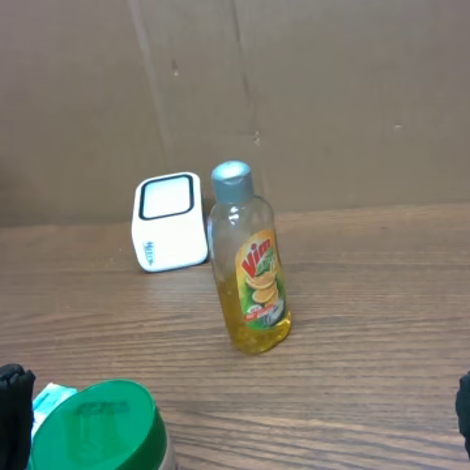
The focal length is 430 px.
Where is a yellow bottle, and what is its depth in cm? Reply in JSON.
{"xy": [240, 222], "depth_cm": 33.0}
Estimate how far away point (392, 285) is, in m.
0.43
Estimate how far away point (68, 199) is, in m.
0.73
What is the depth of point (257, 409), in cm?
31.7
